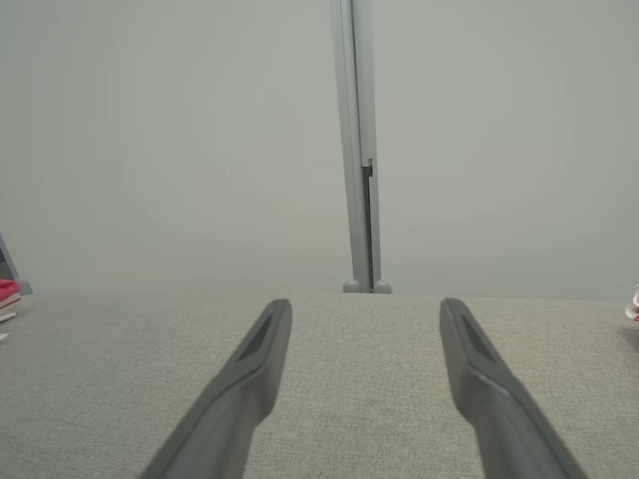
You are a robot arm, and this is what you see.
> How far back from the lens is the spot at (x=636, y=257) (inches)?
24.6 inches.
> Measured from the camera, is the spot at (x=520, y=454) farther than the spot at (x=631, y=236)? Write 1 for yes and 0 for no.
0
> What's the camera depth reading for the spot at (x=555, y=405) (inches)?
9.4 inches.
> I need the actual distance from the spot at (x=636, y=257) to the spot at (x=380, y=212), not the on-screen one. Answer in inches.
19.5 inches.
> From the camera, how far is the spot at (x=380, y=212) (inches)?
29.9 inches.
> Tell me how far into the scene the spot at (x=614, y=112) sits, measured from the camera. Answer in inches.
22.7 inches.
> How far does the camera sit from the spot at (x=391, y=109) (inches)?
27.3 inches.
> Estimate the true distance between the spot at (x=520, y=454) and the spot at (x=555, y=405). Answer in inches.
9.5 inches.
